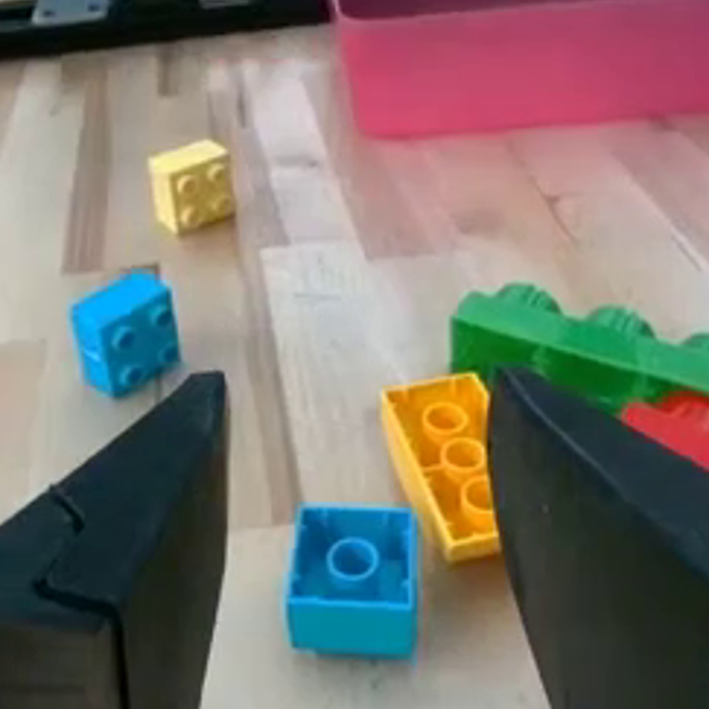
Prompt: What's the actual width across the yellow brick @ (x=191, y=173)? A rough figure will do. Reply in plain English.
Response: Somewhere near 0.04 metres.

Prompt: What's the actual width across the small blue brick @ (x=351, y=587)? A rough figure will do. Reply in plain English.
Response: Somewhere near 0.03 metres.

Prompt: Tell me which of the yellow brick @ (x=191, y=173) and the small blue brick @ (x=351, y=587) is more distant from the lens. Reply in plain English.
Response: That would be the yellow brick.

